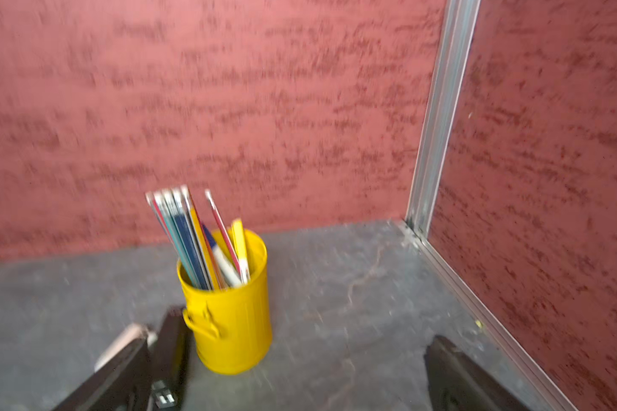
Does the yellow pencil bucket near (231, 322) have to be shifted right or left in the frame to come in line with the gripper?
right
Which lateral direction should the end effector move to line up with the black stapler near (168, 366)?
left
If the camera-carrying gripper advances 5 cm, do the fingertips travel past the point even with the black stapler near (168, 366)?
no
